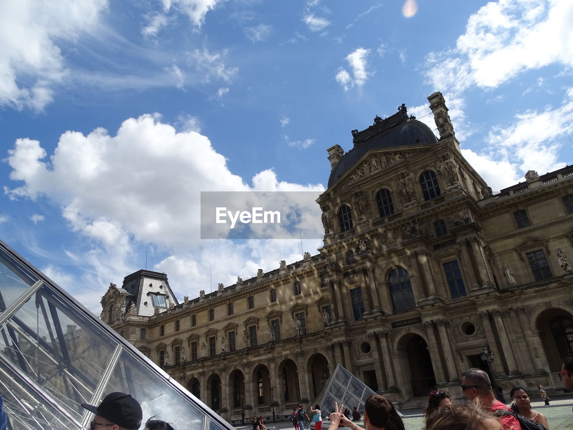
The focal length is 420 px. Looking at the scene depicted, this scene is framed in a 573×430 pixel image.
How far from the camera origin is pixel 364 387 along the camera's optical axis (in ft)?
84.3

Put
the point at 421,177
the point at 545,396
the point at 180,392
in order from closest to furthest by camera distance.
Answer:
the point at 180,392 < the point at 545,396 < the point at 421,177

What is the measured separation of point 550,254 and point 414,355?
12.4m

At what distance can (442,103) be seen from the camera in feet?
123

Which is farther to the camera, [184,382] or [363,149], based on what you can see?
[184,382]

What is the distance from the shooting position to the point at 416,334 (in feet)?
104

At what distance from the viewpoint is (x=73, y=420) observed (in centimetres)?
385

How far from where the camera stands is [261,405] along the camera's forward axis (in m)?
42.4

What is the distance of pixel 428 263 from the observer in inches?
1246

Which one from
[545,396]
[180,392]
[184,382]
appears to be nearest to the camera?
[180,392]

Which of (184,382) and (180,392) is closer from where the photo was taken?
(180,392)

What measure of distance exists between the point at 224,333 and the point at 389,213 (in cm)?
2452

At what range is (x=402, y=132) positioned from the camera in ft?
126

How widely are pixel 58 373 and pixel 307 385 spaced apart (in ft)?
117

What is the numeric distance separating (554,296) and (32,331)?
3066cm

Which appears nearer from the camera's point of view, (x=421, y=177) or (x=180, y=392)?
(x=180, y=392)

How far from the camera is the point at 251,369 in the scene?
140 feet

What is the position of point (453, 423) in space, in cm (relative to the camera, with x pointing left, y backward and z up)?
(-86, -216, -108)

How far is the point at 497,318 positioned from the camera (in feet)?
91.5

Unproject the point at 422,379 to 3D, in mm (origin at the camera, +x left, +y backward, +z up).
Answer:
(-10479, -32156, -12689)

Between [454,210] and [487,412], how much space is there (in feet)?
105

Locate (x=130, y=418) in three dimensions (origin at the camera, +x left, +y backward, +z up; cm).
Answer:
(116, -309, -151)

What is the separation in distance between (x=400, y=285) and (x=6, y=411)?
3229 cm
